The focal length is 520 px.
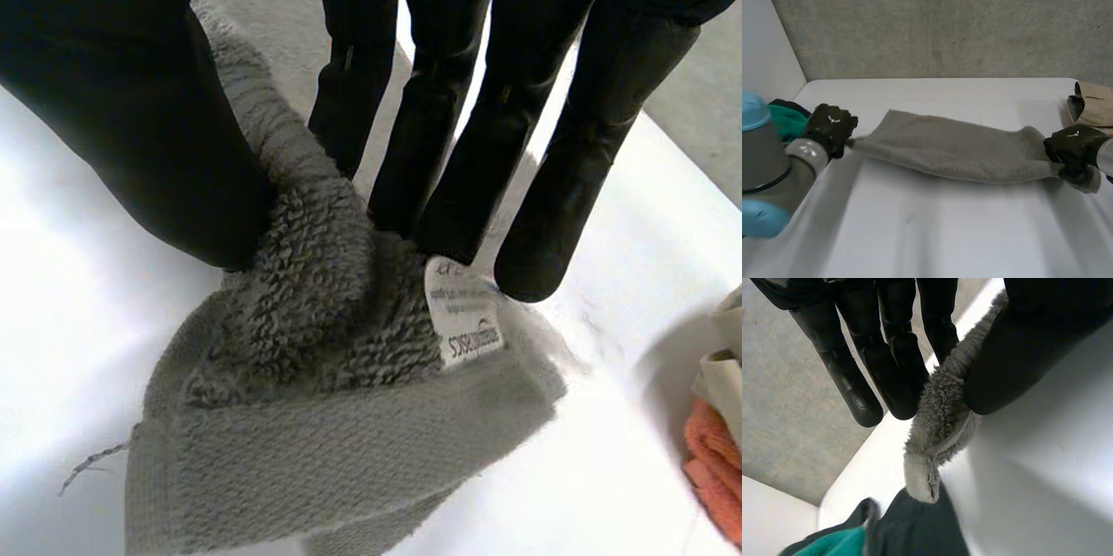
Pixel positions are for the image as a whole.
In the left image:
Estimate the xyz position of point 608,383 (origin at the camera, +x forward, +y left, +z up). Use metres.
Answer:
(0.305, -0.142, -0.064)

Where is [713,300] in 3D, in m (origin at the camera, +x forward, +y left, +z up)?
(0.424, -0.284, -0.019)

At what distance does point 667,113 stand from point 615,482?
0.492m

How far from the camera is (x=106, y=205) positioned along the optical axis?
0.713 ft

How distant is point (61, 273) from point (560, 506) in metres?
0.241

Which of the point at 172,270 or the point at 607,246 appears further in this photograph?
the point at 607,246

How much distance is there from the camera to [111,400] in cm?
17.8

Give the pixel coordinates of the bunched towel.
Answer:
(334,422)

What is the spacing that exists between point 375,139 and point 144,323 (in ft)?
0.617

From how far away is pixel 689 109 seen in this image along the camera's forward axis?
0.579 m

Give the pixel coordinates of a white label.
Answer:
[463,320]

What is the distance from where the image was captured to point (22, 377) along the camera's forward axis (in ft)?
0.555

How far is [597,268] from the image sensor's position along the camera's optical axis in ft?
1.205

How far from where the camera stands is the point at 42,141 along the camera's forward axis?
21.9 cm

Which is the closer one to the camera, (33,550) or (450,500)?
(33,550)

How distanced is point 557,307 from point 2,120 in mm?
304

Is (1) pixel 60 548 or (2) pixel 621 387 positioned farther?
(2) pixel 621 387

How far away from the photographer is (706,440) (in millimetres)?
278

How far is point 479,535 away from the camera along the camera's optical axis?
216 mm
